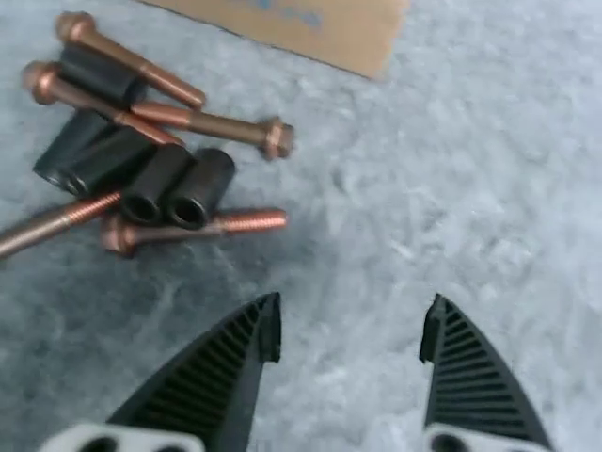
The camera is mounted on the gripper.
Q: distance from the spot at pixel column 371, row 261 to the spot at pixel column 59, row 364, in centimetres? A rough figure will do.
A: about 13 cm
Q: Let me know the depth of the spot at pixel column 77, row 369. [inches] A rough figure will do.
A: about 6 in
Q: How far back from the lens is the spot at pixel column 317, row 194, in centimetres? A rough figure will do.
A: about 19 cm
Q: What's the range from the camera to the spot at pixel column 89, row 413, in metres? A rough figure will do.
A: about 0.16 m
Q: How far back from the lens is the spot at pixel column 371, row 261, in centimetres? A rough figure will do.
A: about 18 cm
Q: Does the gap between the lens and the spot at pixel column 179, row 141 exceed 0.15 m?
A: yes
